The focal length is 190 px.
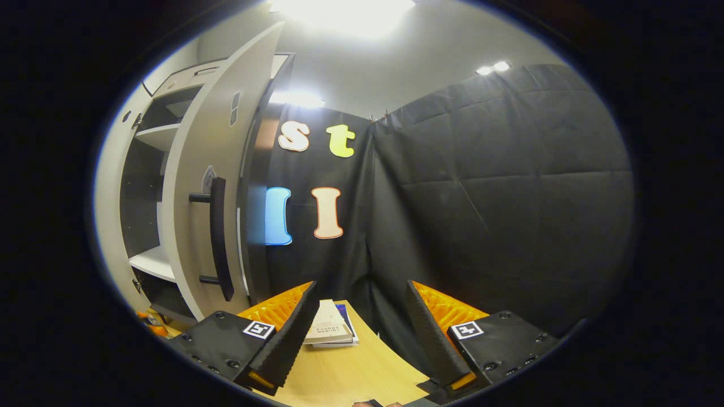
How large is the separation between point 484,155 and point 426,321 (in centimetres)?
66.1

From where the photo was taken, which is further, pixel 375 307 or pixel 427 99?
pixel 375 307

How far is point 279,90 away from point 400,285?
40.69 inches

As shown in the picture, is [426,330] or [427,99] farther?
[427,99]

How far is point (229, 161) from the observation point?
23.9 cm

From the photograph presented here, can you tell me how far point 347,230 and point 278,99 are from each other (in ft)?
2.809

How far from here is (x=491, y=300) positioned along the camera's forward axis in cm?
43.3

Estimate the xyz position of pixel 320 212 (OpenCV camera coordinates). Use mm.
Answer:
(-235, 28, 963)

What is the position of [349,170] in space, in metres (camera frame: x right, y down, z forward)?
(-0.092, -0.271, 1.126)

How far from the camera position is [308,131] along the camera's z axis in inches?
38.61

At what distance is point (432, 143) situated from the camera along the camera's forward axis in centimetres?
75.1

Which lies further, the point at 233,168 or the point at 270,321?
the point at 233,168

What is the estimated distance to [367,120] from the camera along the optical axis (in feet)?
4.135

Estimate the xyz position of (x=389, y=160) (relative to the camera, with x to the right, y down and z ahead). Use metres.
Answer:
(0.152, -0.318, 1.022)

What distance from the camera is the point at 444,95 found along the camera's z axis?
682mm

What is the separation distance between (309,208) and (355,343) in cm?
76.4

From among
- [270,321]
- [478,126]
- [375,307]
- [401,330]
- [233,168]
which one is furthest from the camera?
[375,307]

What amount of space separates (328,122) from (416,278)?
1.181 metres

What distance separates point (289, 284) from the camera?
0.800 metres

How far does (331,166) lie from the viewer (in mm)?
1052

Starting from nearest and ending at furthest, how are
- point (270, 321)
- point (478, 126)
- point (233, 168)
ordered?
1. point (270, 321)
2. point (233, 168)
3. point (478, 126)

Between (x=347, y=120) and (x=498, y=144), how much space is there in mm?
1032

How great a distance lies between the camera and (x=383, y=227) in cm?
98.3
